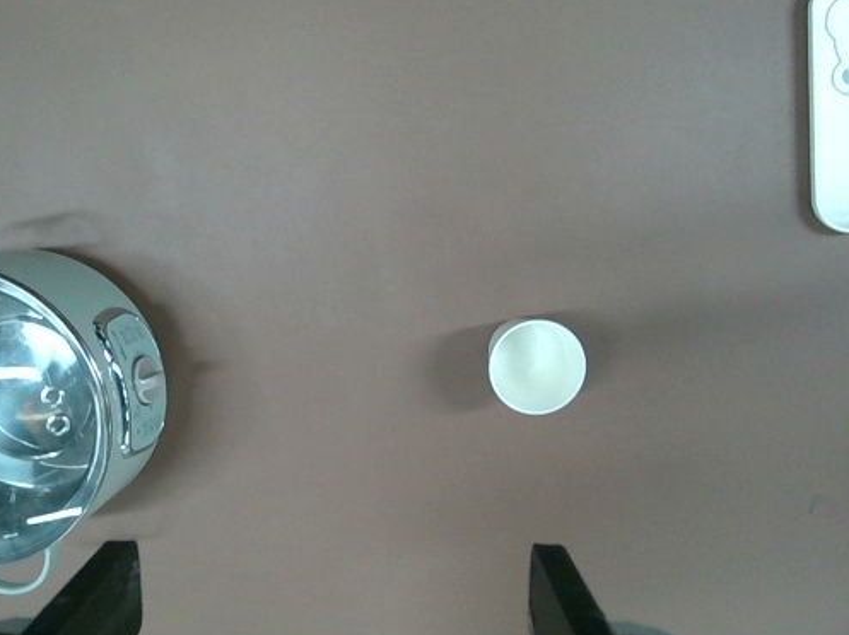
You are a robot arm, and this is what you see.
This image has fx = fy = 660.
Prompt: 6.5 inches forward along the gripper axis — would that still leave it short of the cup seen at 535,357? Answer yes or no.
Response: yes

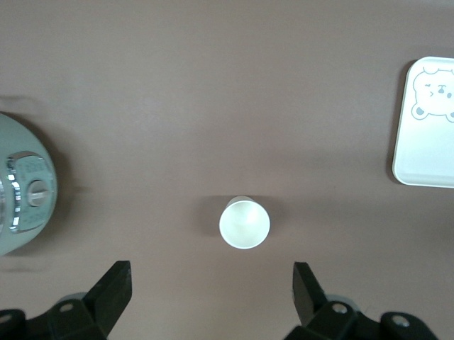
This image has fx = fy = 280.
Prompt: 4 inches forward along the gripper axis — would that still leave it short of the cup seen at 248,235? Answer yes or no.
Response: yes

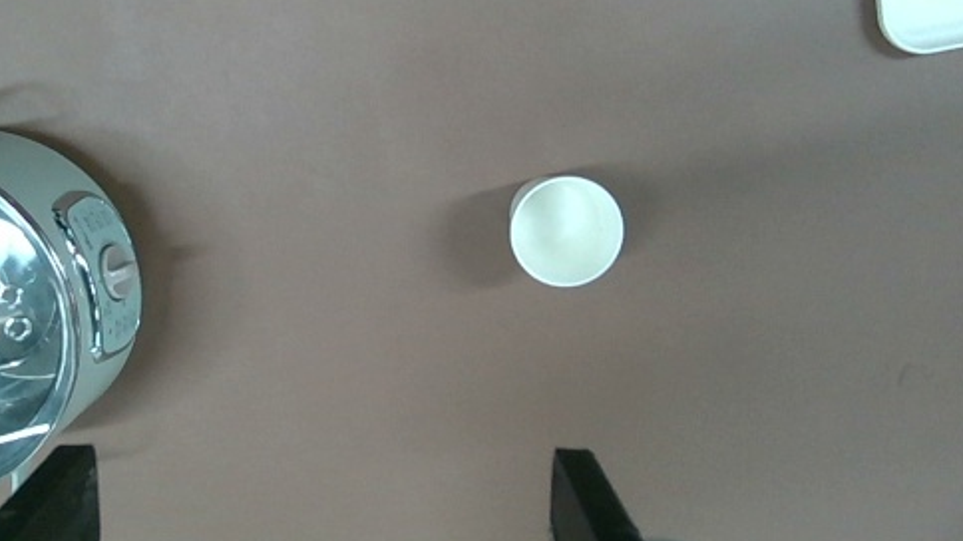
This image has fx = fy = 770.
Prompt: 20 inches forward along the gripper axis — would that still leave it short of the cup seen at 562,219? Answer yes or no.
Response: no

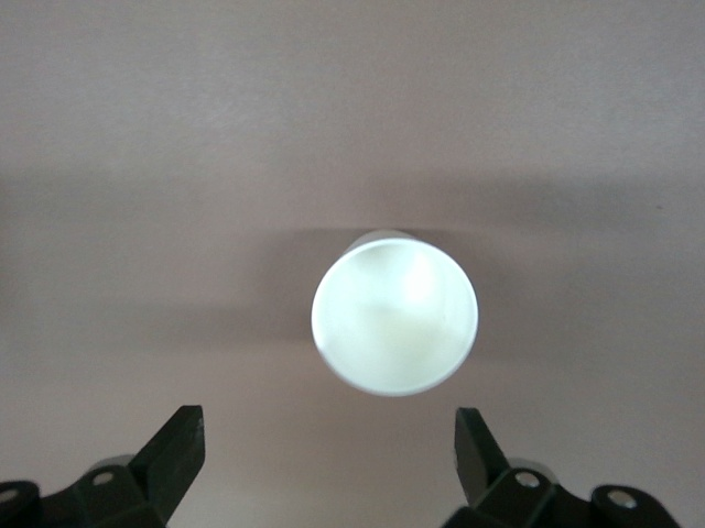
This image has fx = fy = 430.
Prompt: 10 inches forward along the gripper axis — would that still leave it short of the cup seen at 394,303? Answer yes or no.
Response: no

